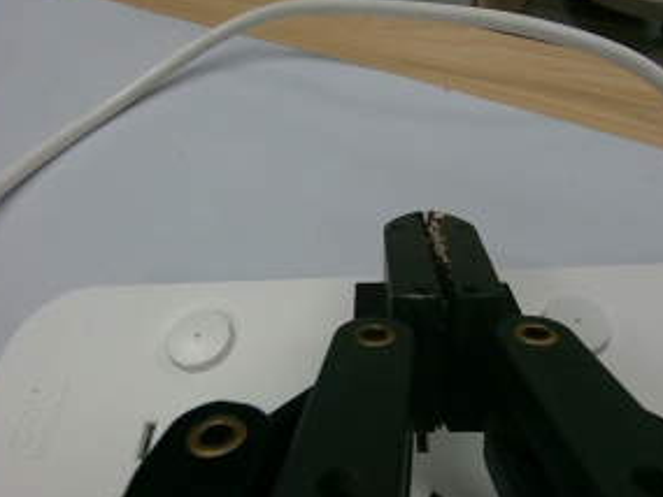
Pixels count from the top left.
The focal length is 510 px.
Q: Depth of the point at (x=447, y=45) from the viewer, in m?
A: 0.275 m
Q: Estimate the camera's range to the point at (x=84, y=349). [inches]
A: 4.5 in
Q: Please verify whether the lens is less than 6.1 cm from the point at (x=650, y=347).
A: no
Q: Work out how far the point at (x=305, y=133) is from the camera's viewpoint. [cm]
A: 21.0 cm
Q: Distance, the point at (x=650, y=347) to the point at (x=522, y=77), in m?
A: 0.189 m
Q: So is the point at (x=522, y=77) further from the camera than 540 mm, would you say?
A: no
